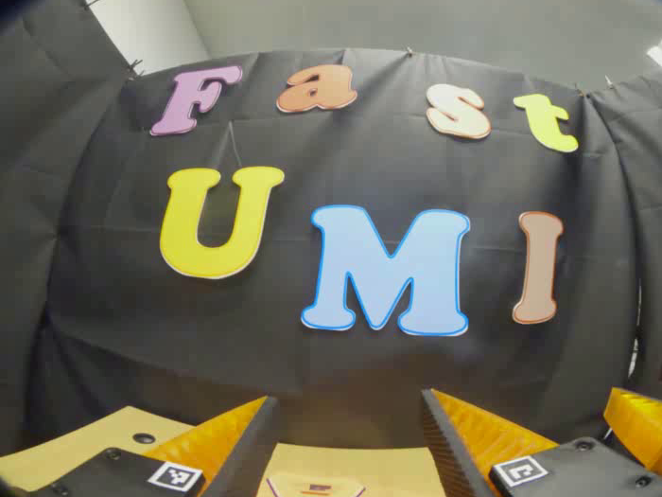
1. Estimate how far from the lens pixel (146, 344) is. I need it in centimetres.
47.6 cm
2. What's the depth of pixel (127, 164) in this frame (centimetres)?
52.0 cm
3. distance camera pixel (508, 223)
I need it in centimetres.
46.9 cm
